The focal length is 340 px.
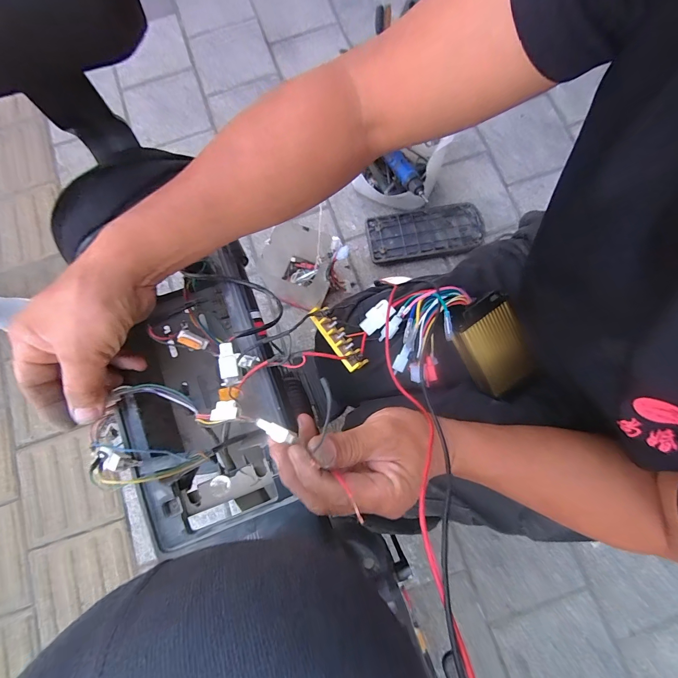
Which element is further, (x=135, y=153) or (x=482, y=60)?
(x=135, y=153)

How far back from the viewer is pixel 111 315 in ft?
0.812

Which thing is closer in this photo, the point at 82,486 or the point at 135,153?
the point at 135,153

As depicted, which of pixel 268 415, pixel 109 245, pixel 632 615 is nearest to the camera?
pixel 109 245

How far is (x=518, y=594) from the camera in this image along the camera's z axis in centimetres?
69.6

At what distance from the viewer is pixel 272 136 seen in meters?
0.247

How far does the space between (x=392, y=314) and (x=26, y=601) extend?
1.130 meters

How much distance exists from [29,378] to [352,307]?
312 mm

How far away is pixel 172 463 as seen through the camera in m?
0.287

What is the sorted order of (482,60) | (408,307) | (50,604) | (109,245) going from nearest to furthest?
(482,60) → (109,245) → (408,307) → (50,604)

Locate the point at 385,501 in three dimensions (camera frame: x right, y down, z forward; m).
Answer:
(0.033, 0.116, 0.240)

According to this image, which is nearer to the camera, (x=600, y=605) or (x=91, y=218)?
(x=91, y=218)

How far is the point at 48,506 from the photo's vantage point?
81.8cm

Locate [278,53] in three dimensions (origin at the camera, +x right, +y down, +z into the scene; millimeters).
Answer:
(-192, -900, 1059)

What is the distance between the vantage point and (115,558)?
0.794 m

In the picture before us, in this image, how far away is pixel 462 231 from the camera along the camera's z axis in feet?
2.868

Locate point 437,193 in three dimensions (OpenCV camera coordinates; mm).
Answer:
(274, -402, 930)

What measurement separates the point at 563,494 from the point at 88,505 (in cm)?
100.0

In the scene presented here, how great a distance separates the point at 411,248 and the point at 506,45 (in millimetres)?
656

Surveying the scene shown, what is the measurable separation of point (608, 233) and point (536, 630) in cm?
82.6

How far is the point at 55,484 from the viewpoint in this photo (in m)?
0.824

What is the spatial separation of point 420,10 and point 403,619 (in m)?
0.637

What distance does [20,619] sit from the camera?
80.3 cm
